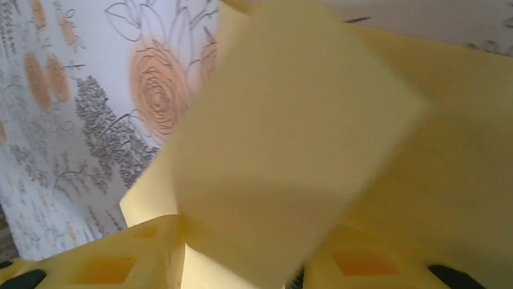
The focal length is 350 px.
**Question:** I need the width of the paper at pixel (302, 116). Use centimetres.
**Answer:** 3.8

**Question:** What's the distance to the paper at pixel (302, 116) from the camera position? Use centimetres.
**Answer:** 6.8

